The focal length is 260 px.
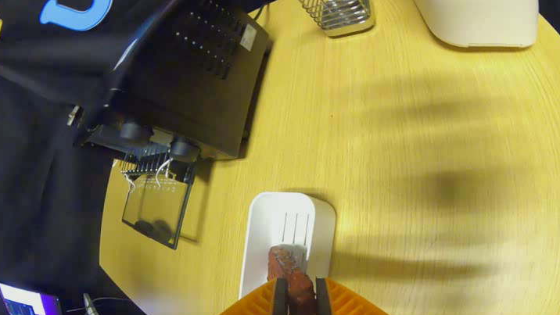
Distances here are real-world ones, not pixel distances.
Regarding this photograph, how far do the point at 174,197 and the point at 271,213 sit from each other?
0.780ft

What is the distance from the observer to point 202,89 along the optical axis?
0.939 ft

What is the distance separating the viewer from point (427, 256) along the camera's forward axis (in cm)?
16.9

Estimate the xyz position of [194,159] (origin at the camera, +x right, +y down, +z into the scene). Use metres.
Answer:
(-0.105, 0.002, 0.301)

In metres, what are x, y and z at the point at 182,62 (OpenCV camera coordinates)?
(-0.112, -0.127, 0.261)

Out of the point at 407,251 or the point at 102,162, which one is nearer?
the point at 407,251

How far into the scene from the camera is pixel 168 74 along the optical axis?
246 mm

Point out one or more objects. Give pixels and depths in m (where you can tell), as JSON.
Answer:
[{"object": "wire basket", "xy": [338, 4]}, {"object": "black toaster oven", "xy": [189, 74], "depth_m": 0.270}, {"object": "white tray", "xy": [279, 230], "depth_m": 0.257}, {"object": "round wooden table", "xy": [455, 199], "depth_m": 0.170}]

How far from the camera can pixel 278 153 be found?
303 millimetres

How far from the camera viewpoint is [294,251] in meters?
0.240

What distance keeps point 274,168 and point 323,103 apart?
0.340 feet

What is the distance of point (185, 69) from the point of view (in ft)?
0.870

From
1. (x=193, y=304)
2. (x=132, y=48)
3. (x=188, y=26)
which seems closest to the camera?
(x=132, y=48)

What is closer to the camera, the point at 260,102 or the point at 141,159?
the point at 260,102

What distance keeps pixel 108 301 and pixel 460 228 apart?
63.75 inches

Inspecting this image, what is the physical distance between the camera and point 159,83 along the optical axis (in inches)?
9.35

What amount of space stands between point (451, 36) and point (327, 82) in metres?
0.162

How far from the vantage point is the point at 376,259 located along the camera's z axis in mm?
196
